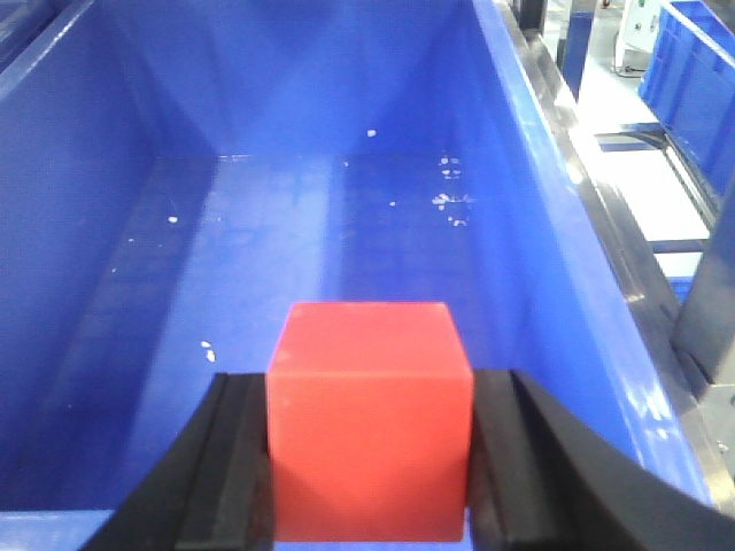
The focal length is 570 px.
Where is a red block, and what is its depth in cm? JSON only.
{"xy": [369, 379], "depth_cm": 9.3}
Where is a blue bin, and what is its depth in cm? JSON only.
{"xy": [687, 86], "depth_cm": 85.3}
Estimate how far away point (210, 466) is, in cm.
8.4
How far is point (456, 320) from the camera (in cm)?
43.2
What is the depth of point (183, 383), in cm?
40.2
